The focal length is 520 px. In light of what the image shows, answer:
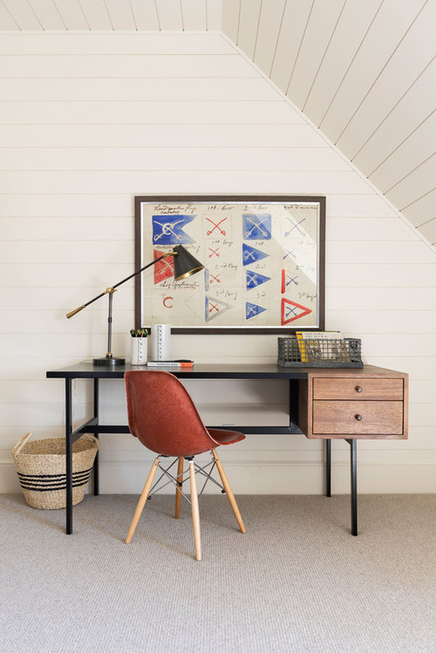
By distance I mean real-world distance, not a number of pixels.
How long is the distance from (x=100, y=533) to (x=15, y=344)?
1.17 m

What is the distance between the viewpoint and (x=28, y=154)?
2.86 metres

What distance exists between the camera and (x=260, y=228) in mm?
2863

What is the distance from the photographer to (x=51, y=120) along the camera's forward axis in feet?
9.39

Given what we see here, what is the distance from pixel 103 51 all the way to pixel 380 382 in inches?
91.1

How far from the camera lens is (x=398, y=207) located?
2.82 meters

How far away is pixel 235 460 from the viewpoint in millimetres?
2873

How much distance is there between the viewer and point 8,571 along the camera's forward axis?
191cm

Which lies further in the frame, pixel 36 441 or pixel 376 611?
pixel 36 441

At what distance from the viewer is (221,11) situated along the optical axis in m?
2.70

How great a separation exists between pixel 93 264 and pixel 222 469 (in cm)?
136

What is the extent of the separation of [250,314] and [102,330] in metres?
0.83

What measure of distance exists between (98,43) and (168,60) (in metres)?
0.40

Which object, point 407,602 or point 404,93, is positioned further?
point 404,93

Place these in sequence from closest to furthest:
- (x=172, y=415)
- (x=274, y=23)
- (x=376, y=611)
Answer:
1. (x=376, y=611)
2. (x=172, y=415)
3. (x=274, y=23)

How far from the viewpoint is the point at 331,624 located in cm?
157

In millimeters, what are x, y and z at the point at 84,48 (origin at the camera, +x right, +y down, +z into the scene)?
(-743, -1540, 2865)

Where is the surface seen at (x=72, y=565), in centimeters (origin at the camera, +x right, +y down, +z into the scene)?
(-55, 91, 196)

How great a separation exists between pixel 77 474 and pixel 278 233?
65.2 inches

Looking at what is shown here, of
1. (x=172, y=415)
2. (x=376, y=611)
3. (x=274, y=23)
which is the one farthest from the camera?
(x=274, y=23)

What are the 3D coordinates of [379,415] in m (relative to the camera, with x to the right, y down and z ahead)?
(0.70, 0.38, 2.23)

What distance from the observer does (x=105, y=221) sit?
113 inches
